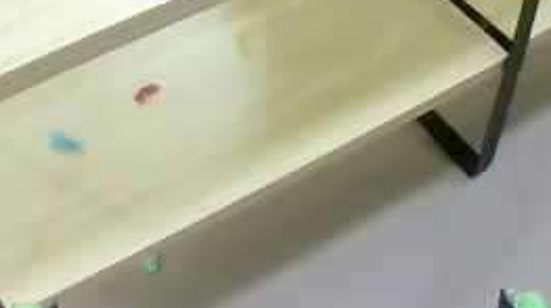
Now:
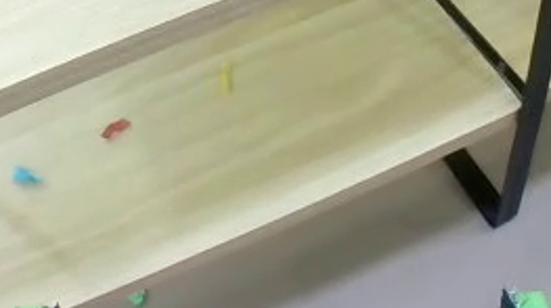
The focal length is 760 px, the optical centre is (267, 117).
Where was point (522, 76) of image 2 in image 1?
[507, 30]
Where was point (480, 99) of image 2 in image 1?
[472, 52]
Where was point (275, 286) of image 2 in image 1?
[282, 243]
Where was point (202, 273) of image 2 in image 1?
[211, 238]
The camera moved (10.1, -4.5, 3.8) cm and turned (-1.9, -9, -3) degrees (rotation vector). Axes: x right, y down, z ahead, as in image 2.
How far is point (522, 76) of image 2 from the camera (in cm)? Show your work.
Match in image 1: (507, 30)
Lens distortion: too large to triangulate
Depth by eye ≈ 48.3 cm
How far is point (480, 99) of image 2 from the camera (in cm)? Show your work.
Match in image 1: (472, 52)
Lens distortion: too large to triangulate
Depth by eye ≈ 47.9 cm
